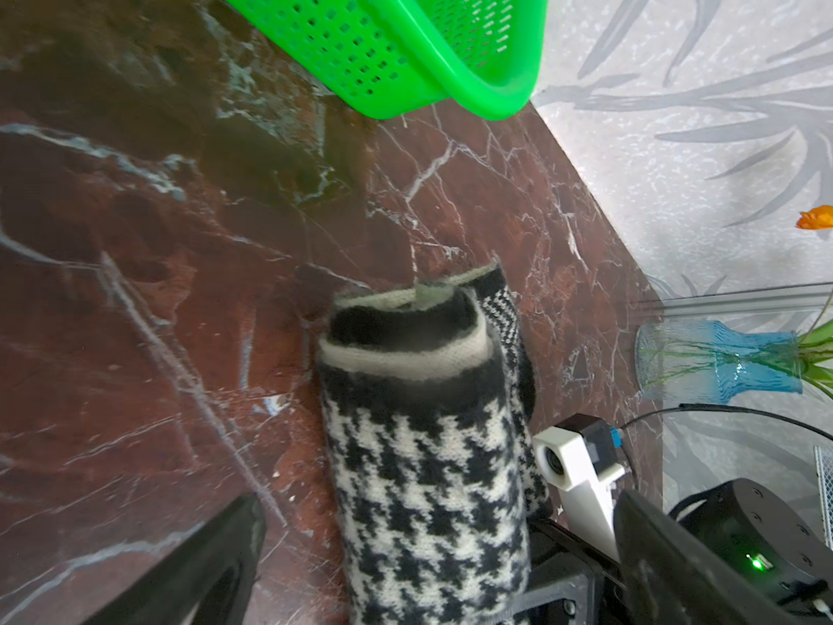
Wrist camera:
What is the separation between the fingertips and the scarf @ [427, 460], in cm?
The distance separating the scarf @ [427, 460] from the fingertips is 6cm.
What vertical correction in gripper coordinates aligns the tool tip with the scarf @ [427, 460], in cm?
The up/down move of the end effector in its own frame that lines it up with the scarf @ [427, 460] is 4cm down.
